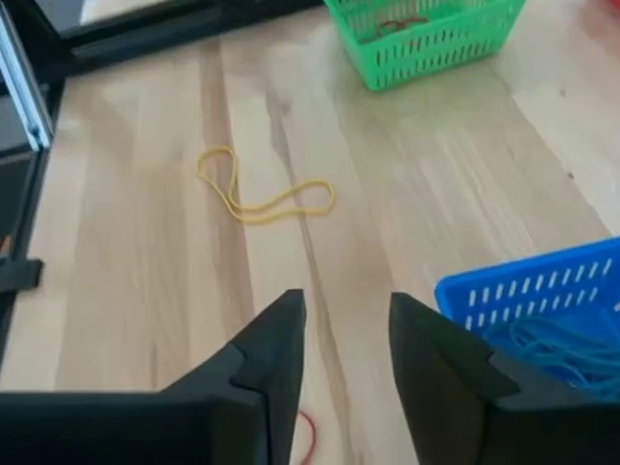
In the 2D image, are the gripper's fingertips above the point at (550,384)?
Yes.
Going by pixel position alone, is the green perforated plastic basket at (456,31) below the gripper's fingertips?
No.
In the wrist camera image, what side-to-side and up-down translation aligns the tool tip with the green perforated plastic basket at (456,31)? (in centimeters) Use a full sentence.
To line the gripper up with the green perforated plastic basket at (456,31), it should move 10.7 centimetres to the right and 9.0 centimetres up.
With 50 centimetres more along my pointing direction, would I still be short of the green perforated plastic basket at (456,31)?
No
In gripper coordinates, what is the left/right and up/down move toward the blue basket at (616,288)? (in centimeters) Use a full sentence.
The alignment correction needed for the blue basket at (616,288) in gripper coordinates is 15.4 centimetres to the right and 5.0 centimetres down.
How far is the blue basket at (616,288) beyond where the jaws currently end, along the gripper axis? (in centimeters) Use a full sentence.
Ignoring sideways offset, the blue basket at (616,288) is ahead of the fingertips along the approach axis by 10.3 centimetres.
